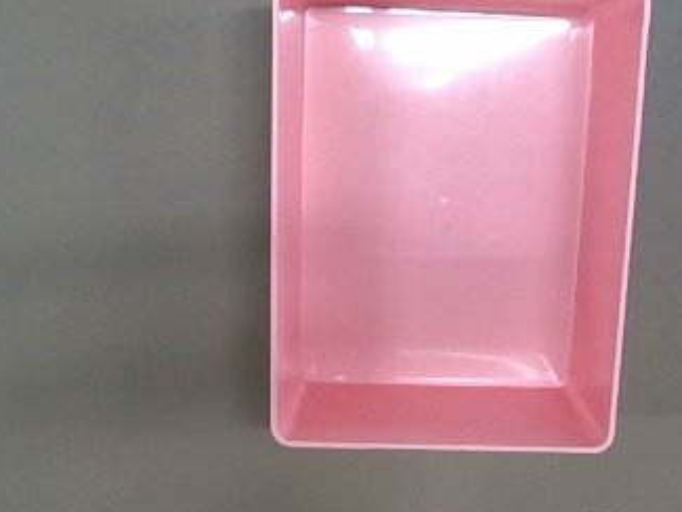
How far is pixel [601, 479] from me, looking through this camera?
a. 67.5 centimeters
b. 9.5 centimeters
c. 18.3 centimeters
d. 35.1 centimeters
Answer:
a
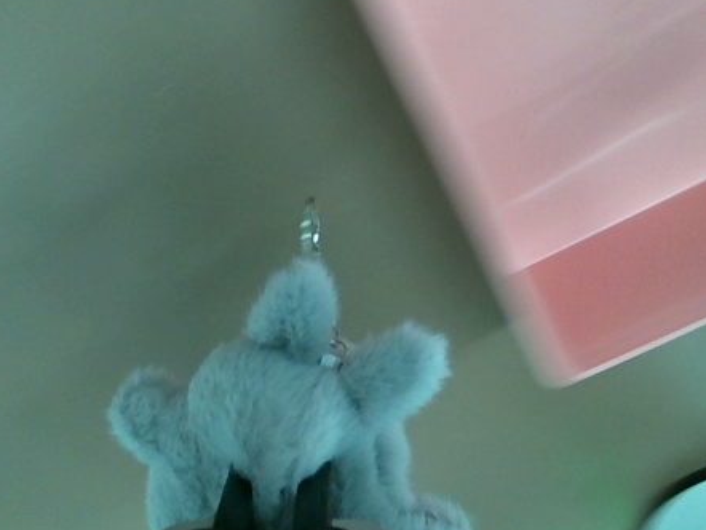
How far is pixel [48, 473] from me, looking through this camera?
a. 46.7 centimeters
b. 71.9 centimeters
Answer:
a
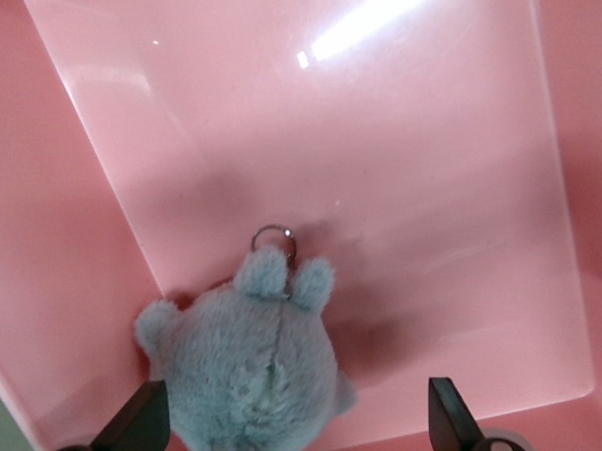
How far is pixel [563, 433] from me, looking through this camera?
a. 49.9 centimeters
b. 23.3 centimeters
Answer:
b
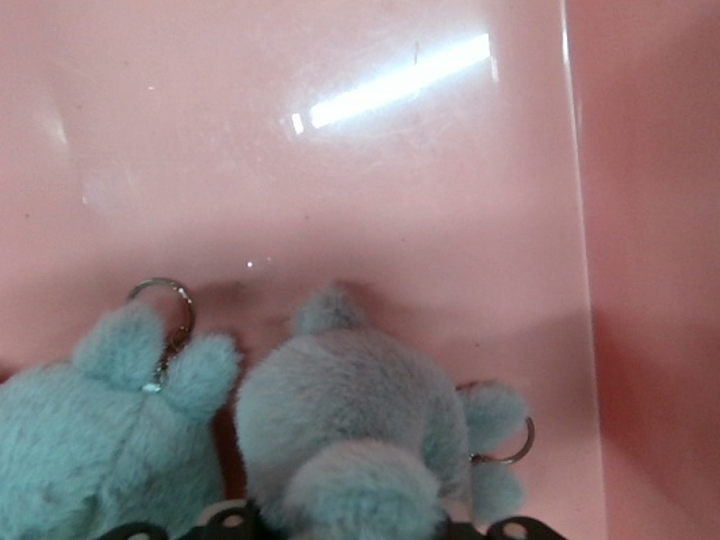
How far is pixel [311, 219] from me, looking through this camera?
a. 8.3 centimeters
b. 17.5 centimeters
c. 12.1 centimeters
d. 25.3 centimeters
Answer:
b
